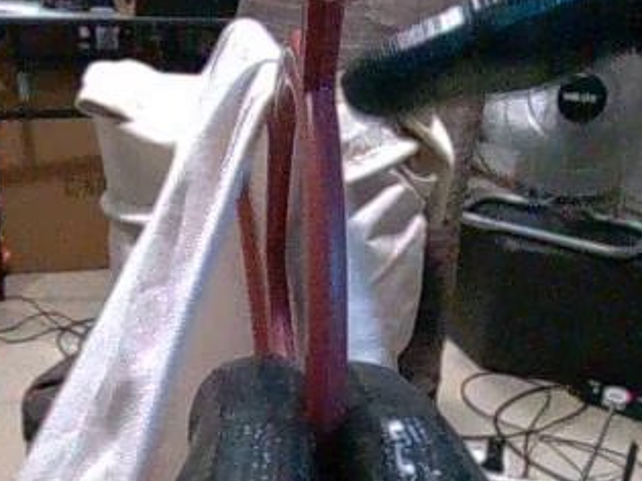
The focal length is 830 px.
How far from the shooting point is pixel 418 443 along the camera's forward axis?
72 mm

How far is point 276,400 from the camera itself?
0.259 ft

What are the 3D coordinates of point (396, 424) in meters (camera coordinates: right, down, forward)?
(0.007, 0.017, 0.074)

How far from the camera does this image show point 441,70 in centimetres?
17.5

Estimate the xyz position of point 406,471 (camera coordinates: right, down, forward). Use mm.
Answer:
(7, 19, 68)

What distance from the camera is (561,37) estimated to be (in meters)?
0.174

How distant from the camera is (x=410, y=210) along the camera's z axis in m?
0.831

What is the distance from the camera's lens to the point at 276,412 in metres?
0.077

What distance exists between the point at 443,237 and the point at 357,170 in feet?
0.554

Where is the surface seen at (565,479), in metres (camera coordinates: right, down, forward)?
(0.417, 0.410, 1.423)

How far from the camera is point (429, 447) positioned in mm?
72

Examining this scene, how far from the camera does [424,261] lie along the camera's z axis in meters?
0.916

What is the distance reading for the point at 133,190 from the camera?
84.0 cm
